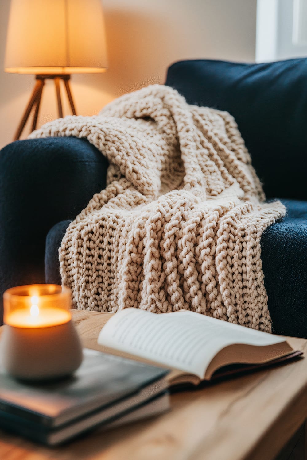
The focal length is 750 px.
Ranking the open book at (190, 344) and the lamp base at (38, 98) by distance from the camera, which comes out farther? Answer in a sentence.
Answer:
I think the lamp base.
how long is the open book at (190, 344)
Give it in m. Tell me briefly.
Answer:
close to 0.28 metres
